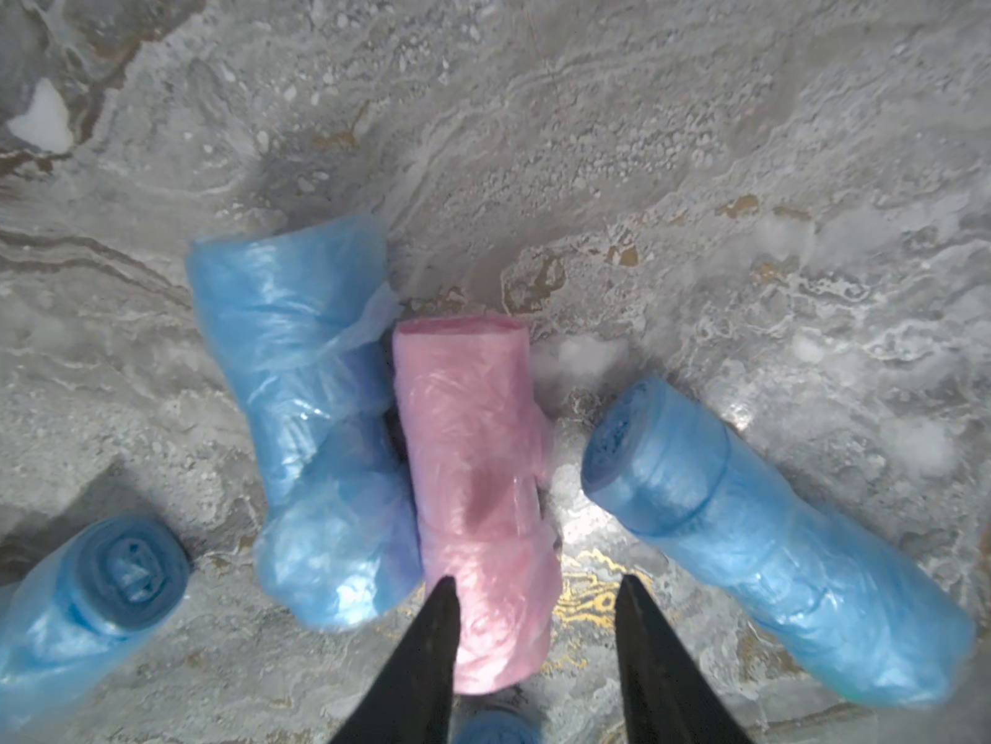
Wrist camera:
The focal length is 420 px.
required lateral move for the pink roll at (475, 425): left
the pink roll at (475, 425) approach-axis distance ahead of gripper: 1.2 in
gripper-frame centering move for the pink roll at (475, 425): left 0.7 in / up 1.0 in
